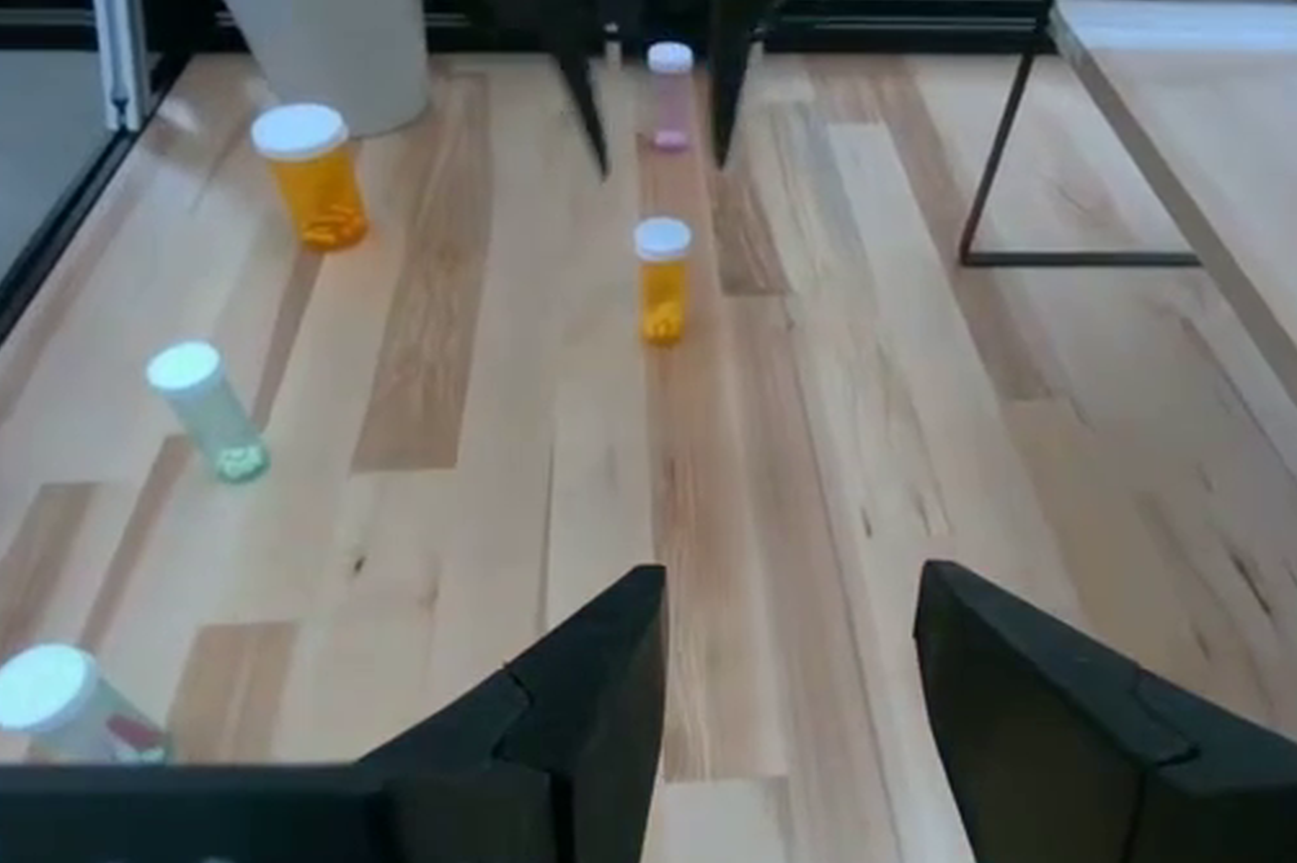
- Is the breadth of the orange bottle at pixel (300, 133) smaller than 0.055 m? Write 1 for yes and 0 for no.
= 1
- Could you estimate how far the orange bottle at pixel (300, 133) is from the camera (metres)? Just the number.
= 0.43
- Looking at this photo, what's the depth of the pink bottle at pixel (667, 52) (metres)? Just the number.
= 0.51
